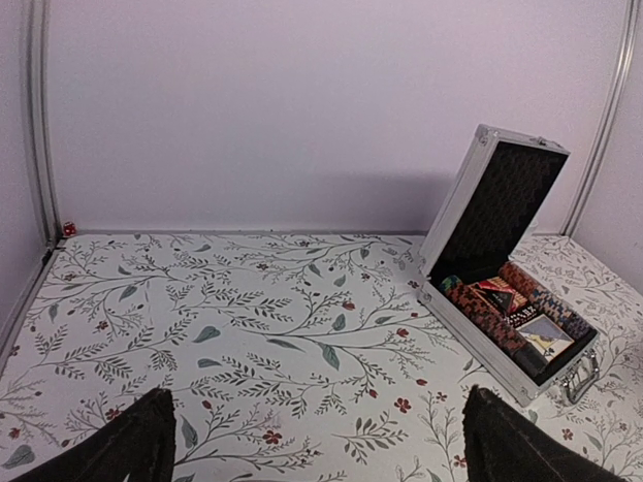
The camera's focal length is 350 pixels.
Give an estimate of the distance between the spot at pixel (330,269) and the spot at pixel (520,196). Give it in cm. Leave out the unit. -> 28.3
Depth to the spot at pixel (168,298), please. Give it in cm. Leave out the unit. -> 37.9
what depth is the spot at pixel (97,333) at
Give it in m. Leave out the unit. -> 0.308
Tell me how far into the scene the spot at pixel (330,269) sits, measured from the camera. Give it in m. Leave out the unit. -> 0.490
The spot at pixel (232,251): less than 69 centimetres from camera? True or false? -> True.
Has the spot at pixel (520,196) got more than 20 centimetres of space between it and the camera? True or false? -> True.
